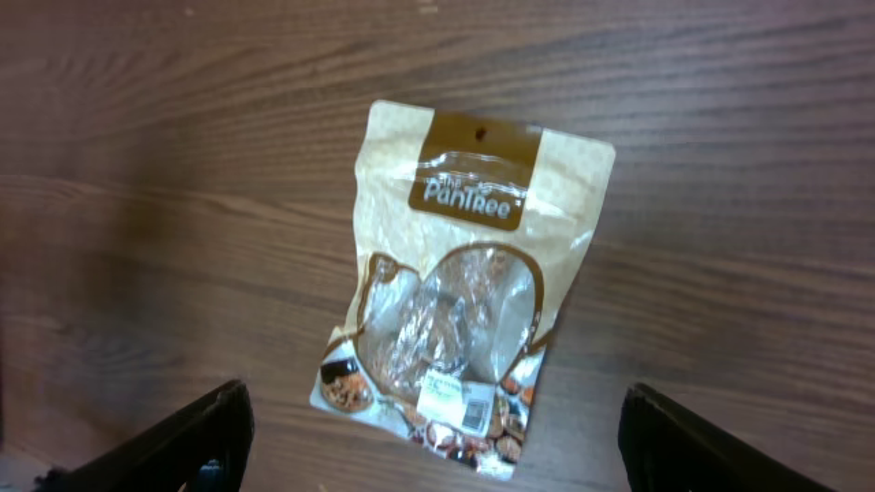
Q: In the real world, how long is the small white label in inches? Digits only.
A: 1.9
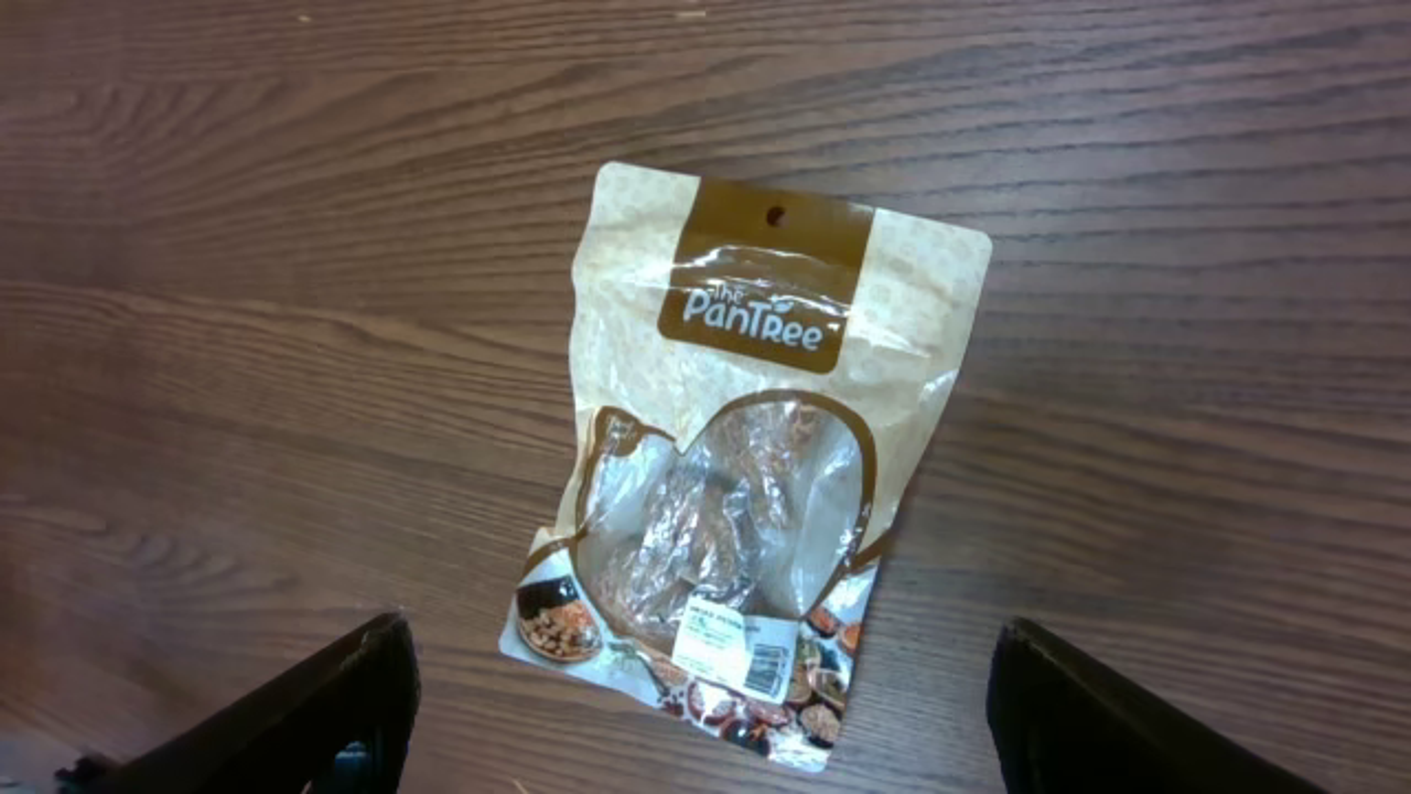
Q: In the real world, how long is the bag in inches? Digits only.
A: 8.9
